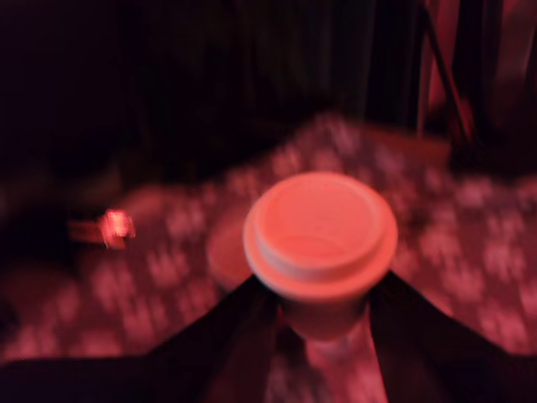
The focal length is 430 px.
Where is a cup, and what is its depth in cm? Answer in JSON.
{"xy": [321, 235], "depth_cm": 9.8}
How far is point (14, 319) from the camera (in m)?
0.358
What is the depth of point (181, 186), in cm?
50.3
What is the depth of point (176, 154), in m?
0.495
